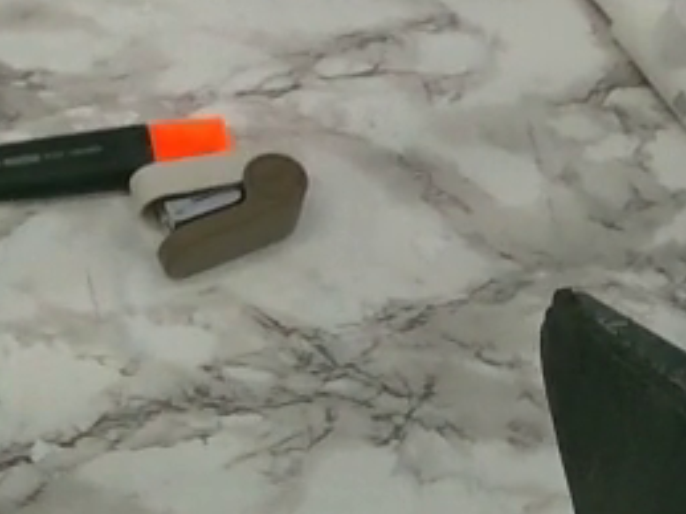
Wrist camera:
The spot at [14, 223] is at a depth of 39.9 cm.
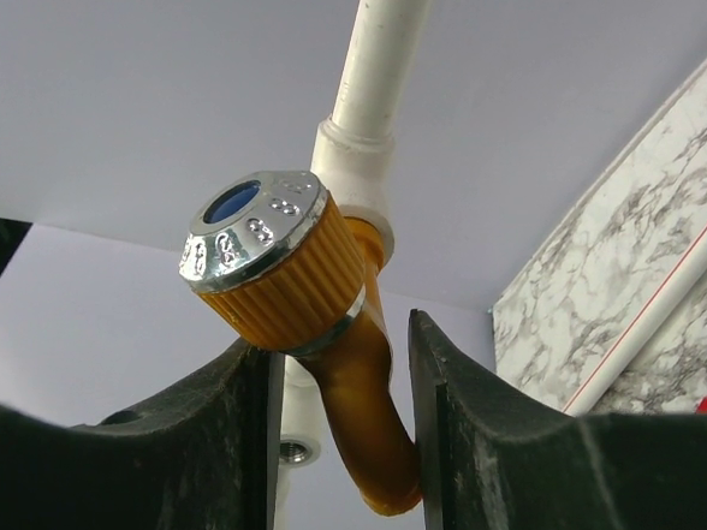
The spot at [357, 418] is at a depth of 11.8 cm.
